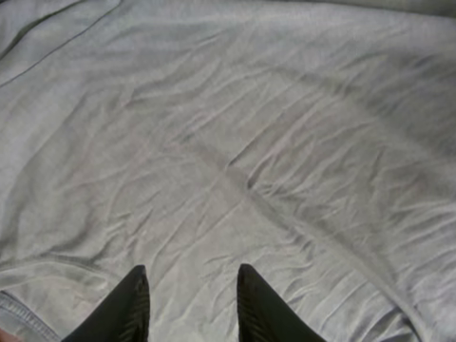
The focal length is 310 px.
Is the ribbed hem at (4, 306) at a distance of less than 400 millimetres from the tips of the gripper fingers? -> yes
